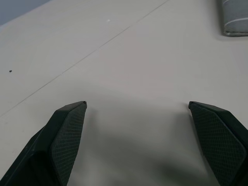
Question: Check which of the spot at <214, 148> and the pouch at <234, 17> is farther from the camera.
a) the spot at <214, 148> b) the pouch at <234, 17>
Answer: b) the pouch at <234, 17>

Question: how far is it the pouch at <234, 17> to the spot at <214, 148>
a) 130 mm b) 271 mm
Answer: a) 130 mm

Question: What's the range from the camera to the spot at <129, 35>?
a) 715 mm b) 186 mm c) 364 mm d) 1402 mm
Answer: b) 186 mm

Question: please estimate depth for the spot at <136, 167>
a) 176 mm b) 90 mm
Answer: b) 90 mm

